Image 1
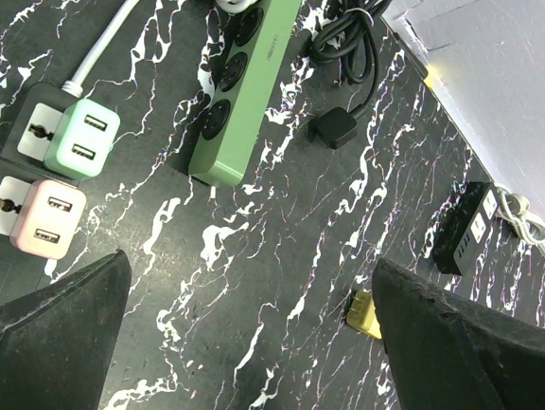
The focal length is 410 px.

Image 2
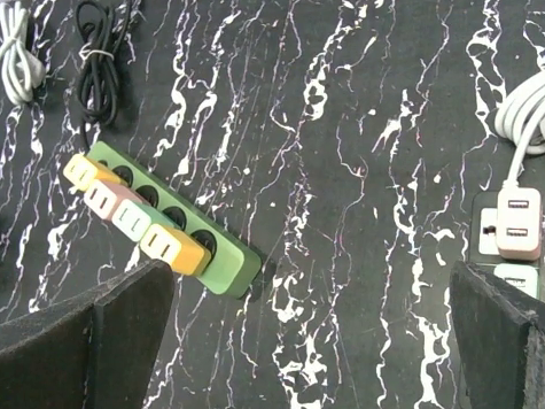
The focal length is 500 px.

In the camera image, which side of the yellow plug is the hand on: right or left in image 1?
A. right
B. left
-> B
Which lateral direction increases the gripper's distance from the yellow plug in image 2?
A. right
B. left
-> A
